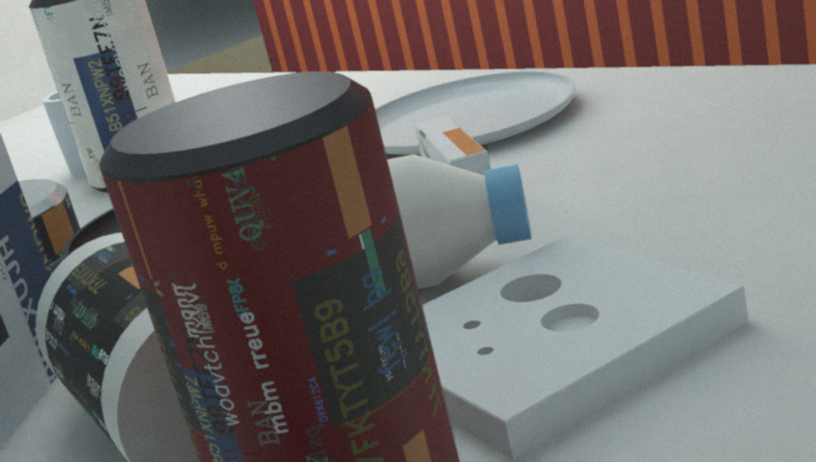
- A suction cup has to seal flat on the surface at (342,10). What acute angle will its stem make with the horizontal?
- 0°
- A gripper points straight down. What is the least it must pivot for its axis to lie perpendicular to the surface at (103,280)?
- 21°
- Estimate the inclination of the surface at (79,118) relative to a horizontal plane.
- 90°
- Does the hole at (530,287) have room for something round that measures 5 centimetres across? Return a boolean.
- false
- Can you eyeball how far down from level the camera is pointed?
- 21°
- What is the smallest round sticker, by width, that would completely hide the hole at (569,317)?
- 2 centimetres
